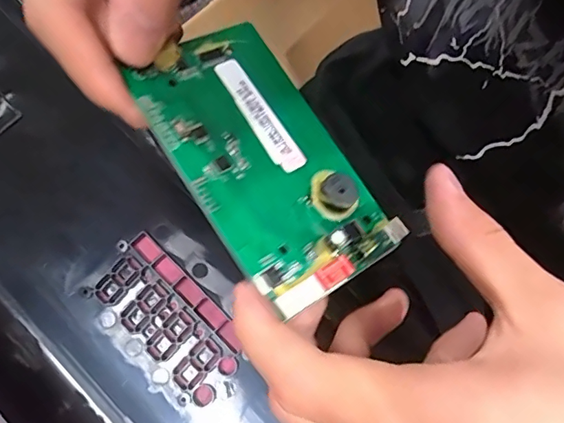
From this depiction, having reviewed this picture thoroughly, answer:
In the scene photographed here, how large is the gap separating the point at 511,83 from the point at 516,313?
23.2 centimetres

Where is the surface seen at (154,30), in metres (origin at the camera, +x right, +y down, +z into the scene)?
(-0.043, -0.060, 0.170)

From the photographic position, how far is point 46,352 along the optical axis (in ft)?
0.78

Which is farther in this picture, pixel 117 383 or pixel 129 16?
pixel 117 383

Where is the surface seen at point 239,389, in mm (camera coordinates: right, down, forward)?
(-20, 85, 229)

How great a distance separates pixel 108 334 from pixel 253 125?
0.425 ft

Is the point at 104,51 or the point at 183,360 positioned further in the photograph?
the point at 183,360

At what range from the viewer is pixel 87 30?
164 millimetres

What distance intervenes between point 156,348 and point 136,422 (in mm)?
35

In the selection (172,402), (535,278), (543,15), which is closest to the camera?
(535,278)

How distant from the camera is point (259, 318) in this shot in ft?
0.47

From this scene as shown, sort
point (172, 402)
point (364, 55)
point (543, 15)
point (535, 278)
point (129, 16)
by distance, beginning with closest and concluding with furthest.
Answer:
1. point (535, 278)
2. point (129, 16)
3. point (172, 402)
4. point (543, 15)
5. point (364, 55)

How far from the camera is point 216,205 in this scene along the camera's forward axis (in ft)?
0.55

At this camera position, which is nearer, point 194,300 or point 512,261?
point 512,261

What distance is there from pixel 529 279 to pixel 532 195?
0.760ft

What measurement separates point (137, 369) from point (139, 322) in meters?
0.02

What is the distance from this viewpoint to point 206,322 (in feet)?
0.78

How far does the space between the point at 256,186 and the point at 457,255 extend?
0.235 feet

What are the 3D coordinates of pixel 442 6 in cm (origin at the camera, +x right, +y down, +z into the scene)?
(10.1, -12.9, 32.1)

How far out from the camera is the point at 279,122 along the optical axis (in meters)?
0.19

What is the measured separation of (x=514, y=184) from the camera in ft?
1.16

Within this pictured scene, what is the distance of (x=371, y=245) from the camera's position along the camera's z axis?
0.17m

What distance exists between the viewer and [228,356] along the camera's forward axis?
9.16 inches
